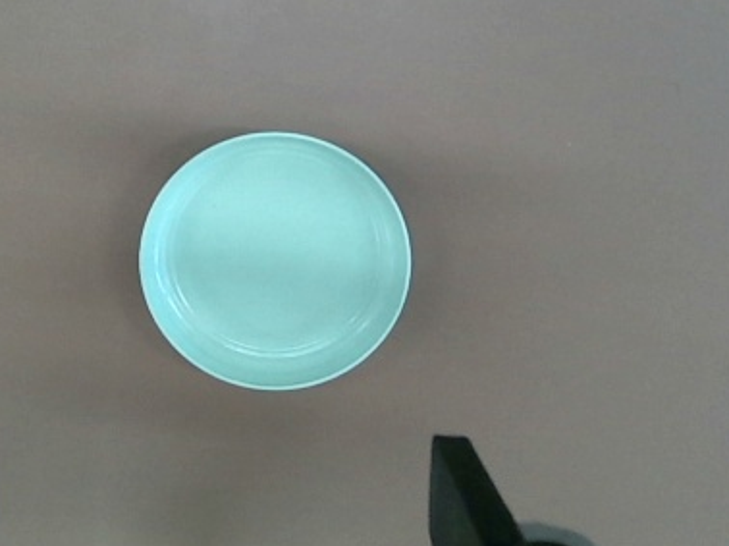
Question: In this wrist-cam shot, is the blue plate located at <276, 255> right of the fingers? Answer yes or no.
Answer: yes

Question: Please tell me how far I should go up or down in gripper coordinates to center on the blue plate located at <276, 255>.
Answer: down by 4.2 centimeters

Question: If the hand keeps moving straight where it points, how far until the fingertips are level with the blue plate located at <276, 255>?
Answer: ~40.1 centimeters

